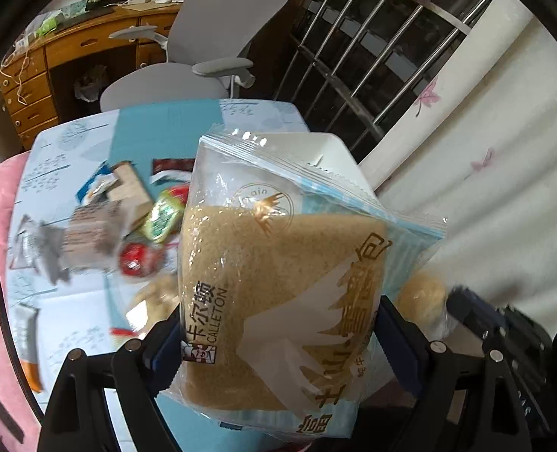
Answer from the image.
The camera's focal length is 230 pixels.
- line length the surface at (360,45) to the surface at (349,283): 70.1 centimeters
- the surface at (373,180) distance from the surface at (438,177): 11.6 centimeters
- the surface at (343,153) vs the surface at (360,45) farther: the surface at (360,45)
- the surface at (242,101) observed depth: 48.9 centimeters
